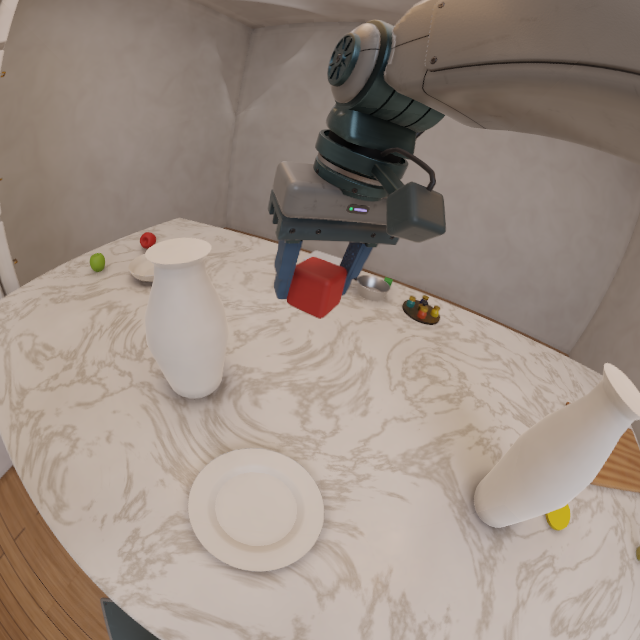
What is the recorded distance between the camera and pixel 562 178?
2103 millimetres

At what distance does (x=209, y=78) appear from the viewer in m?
2.475

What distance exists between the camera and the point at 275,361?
0.765 metres

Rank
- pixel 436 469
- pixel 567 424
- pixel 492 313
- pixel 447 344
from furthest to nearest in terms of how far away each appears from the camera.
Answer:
pixel 492 313 > pixel 447 344 > pixel 436 469 > pixel 567 424

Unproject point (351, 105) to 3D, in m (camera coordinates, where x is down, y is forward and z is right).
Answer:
(-0.130, 0.129, 0.019)

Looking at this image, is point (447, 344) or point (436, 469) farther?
point (447, 344)

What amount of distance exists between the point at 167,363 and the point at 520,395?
3.664ft

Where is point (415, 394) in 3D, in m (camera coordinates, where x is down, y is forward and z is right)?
(0.218, 0.746, 0.280)

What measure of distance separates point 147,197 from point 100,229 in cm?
74.8

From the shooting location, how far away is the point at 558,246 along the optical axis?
2529 mm

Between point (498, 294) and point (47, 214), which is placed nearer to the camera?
point (47, 214)

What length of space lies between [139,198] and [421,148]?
351.6 cm

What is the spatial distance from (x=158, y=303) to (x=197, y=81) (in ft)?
12.710

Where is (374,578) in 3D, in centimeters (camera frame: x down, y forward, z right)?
(47.5, 33.4, 10.0)

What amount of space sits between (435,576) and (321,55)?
461.2cm

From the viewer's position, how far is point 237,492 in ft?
1.448

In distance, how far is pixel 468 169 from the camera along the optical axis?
2.642 metres

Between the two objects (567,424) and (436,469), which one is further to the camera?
(436,469)

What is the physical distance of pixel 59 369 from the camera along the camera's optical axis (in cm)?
53.4

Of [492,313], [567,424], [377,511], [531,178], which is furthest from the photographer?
[492,313]

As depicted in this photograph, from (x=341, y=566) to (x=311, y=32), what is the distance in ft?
15.904

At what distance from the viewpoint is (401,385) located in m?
0.769

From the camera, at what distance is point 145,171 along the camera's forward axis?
2480mm
